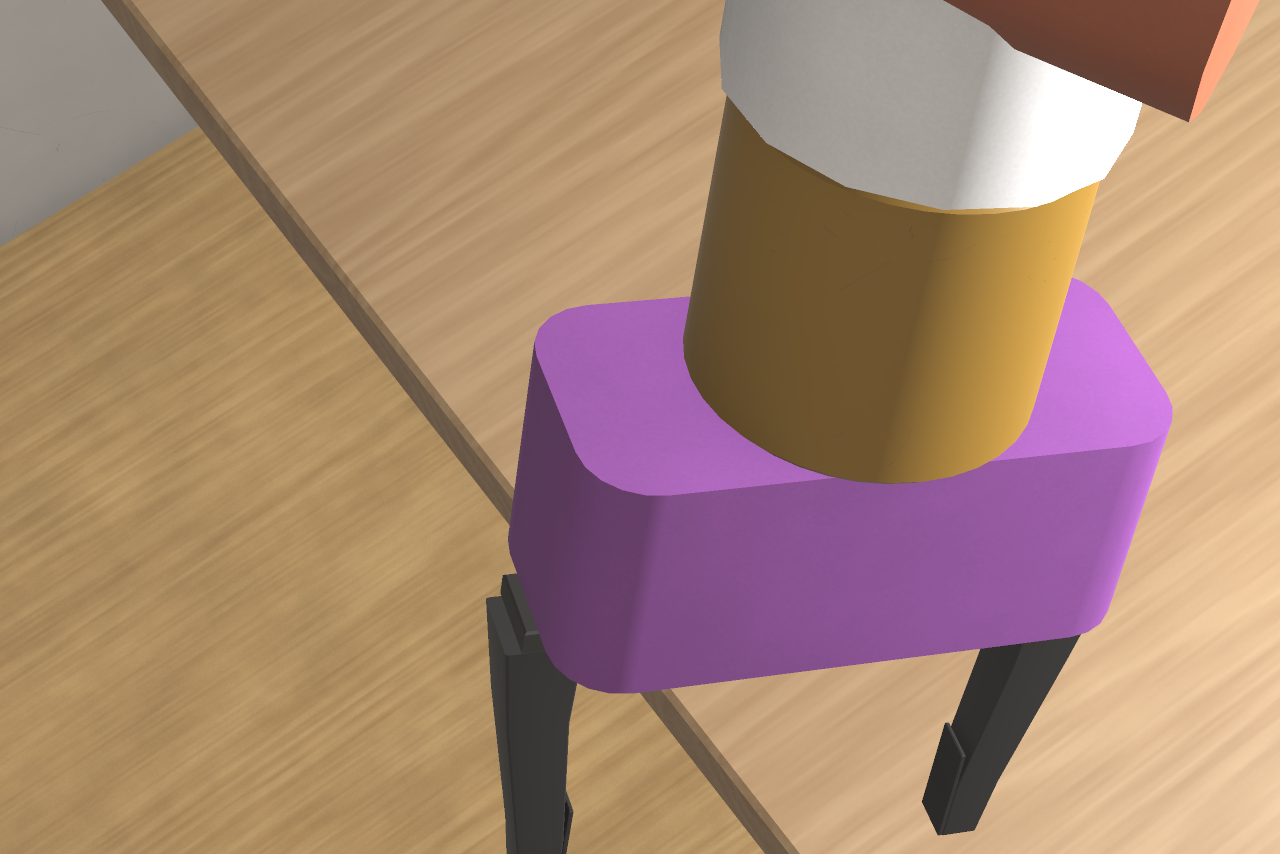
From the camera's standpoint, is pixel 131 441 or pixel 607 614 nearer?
pixel 607 614

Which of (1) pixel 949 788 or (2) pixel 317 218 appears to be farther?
(2) pixel 317 218

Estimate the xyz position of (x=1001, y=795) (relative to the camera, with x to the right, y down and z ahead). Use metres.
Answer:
(0.100, 0.102, 0.759)

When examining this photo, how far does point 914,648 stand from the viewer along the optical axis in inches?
21.13

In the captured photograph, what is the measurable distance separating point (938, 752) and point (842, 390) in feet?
0.52

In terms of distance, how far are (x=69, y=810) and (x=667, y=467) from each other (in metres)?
1.06

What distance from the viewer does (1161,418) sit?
0.52m

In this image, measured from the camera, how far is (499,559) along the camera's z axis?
61.11 inches

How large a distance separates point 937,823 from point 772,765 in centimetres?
14.7

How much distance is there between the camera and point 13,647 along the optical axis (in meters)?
1.53

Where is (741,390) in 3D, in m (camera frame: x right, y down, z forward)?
(0.018, -0.007, 0.494)

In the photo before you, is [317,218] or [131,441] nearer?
[317,218]

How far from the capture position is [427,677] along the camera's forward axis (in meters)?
1.52

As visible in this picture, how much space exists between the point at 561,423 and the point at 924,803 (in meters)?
0.17

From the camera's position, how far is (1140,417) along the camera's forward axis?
20.56 inches

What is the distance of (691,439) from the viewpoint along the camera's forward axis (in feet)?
1.64

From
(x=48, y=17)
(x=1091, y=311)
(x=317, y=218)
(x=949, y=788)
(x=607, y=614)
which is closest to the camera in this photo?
(x=607, y=614)

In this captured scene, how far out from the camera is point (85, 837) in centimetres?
148.5

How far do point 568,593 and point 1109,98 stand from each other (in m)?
0.14

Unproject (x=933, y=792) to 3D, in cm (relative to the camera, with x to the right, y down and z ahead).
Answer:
(6.6, 8.3, 61.9)

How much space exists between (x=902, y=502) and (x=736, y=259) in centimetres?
5.9

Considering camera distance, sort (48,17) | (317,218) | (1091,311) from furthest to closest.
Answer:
(48,17) > (317,218) > (1091,311)

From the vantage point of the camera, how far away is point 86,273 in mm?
1628
